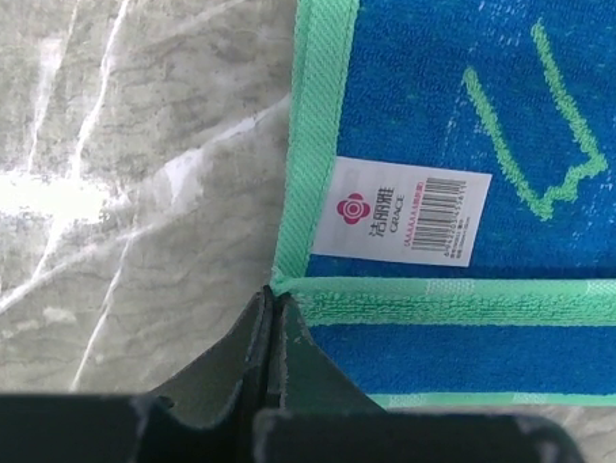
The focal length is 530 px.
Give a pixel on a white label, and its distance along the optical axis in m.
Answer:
[402, 212], 0.165 m

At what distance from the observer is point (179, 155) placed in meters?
0.15

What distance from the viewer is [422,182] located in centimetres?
16.2

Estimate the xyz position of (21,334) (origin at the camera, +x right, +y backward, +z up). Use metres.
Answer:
(-0.086, -0.155, -0.031)

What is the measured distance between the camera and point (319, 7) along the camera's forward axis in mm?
140

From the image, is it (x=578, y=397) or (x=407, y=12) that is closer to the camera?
(x=407, y=12)

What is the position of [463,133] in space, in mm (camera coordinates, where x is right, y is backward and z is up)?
(46, -158, 29)

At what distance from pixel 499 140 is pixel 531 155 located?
12 millimetres

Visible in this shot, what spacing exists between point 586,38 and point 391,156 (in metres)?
0.07

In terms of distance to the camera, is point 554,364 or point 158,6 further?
point 554,364

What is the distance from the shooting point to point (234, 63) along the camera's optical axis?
0.464 feet

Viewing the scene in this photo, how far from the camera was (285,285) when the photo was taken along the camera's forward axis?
0.17m

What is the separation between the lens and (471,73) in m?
0.15

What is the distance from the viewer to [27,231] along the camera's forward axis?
0.478 ft

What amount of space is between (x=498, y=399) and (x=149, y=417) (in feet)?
0.61

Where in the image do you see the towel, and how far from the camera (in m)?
(475, 91), 0.155 m

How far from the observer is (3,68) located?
0.429 feet

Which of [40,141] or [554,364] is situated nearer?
[40,141]

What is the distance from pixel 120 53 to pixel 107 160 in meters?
0.03
